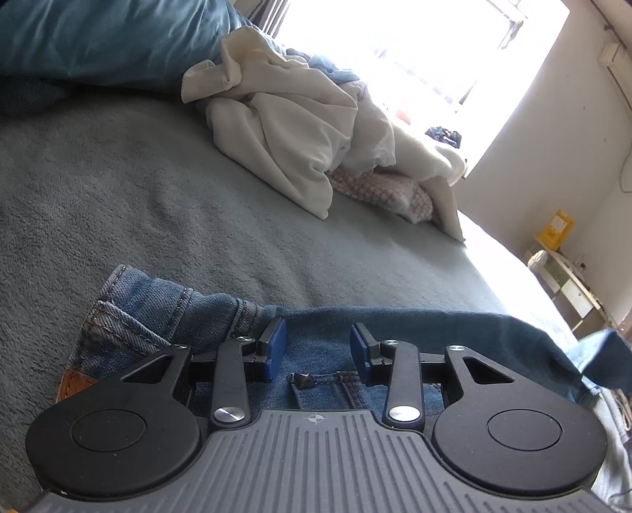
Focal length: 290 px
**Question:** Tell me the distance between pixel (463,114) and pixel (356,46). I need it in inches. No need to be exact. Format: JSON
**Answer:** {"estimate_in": 41}

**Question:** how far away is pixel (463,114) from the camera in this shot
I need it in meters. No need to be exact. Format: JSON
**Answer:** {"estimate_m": 2.03}

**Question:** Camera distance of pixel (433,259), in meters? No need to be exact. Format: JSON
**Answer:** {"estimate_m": 0.40}

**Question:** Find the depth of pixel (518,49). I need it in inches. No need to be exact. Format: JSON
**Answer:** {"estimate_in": 57}

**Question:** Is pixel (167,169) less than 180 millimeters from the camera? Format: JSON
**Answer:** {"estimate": false}

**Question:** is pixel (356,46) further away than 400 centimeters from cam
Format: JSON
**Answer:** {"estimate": false}

